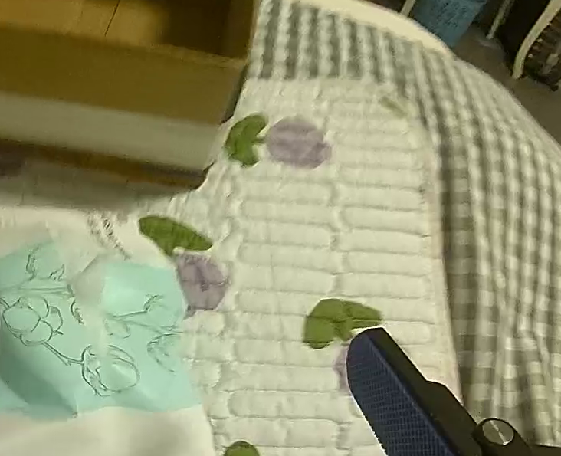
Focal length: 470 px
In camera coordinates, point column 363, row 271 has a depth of 284 mm.
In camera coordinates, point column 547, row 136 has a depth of 404 mm.
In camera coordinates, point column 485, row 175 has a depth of 331 mm.
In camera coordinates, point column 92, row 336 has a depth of 145 mm.
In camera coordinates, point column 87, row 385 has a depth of 136 mm.
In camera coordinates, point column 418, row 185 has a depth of 318 mm.
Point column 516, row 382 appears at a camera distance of 269 mm.
